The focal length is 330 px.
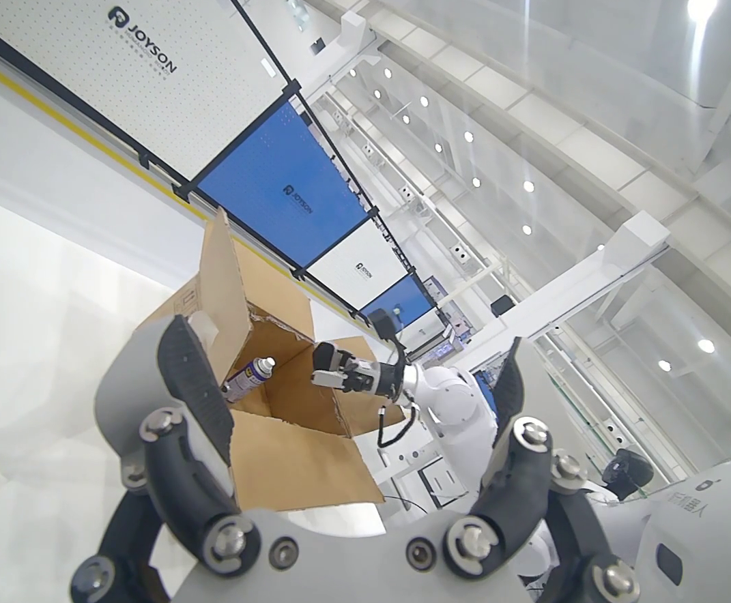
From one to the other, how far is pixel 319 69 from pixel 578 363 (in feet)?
34.50

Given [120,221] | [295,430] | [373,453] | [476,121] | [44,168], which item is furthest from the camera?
[476,121]

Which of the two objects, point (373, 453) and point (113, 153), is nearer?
point (113, 153)

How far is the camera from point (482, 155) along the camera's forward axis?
29.743 feet

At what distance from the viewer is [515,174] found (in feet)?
28.90

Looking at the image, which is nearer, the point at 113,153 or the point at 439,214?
the point at 113,153

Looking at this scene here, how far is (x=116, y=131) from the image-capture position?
6.406 ft

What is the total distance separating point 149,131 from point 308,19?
32.324 feet

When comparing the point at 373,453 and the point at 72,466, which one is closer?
the point at 72,466

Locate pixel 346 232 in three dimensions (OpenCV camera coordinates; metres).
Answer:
(-0.202, -0.741, 3.558)

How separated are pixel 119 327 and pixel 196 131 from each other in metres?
2.20

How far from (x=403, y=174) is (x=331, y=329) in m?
6.89

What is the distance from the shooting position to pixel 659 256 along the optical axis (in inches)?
265.47

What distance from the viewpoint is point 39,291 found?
1.361 feet

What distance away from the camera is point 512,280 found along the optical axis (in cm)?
892.8

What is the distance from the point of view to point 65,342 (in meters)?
0.41

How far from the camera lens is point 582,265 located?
289.29 inches

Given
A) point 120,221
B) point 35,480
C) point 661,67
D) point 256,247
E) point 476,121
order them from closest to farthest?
1. point 35,480
2. point 120,221
3. point 256,247
4. point 661,67
5. point 476,121

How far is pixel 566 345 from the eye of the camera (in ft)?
29.76

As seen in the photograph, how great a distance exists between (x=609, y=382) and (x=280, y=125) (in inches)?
390.91

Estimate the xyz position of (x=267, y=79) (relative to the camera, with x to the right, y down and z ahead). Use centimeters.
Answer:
(-65.4, -147.5, 218.7)

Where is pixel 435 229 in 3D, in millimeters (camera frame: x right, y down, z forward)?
(1934, -1989, 9284)

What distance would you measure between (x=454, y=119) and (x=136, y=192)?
9.35 metres
